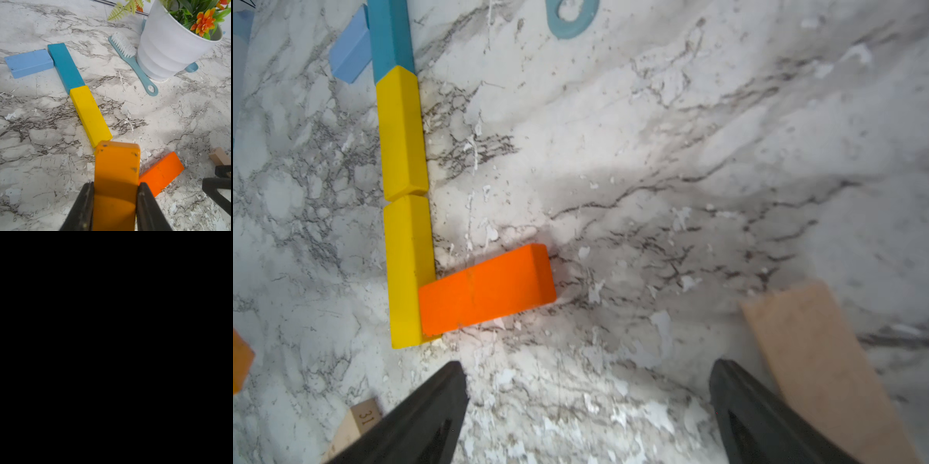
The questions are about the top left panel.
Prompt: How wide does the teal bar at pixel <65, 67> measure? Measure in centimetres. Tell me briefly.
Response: The true width of the teal bar at pixel <65, 67> is 3.1 cm.

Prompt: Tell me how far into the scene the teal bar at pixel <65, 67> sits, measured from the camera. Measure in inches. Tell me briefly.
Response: The teal bar at pixel <65, 67> is at a depth of 8.9 in.

